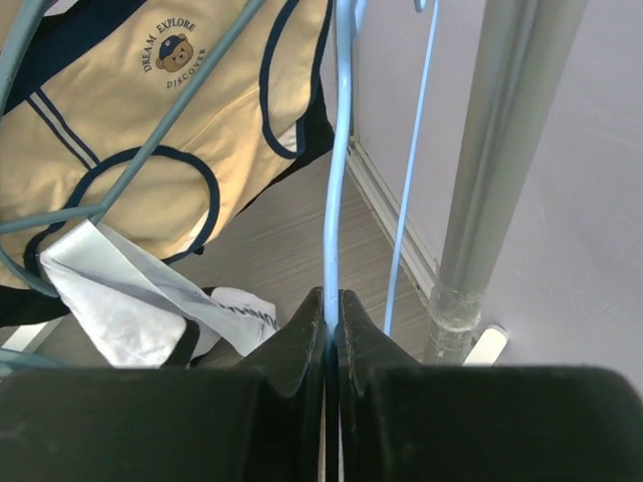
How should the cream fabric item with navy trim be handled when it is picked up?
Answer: Pinch a fold of the fabric gently and lift slowly so it doesn't snag on the thin rods nearby.
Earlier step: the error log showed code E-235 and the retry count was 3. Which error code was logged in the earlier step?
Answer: E-235
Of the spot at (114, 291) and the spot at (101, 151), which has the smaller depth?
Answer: spot at (101, 151)
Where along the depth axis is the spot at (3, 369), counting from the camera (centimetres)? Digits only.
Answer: 52.1
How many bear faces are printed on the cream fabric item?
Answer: One
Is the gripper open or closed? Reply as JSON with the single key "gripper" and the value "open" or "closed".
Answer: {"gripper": "closed"}
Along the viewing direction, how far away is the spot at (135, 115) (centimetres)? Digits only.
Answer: 25.8
